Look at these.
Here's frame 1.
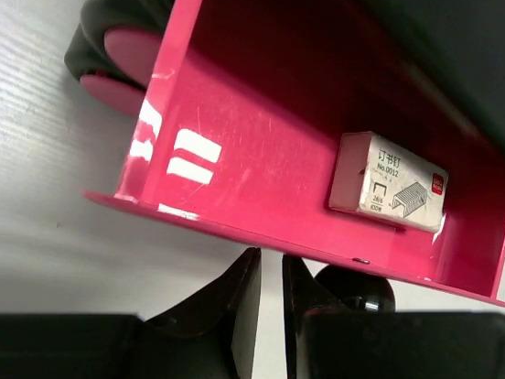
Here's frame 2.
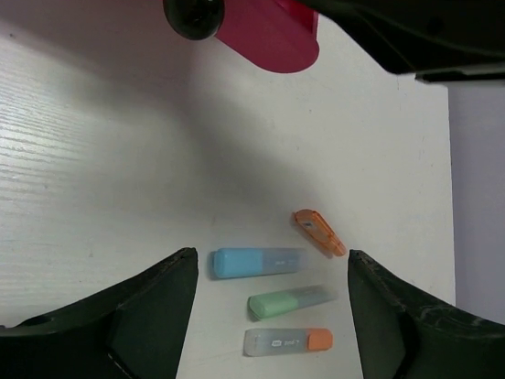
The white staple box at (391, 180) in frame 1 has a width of 0.032m.
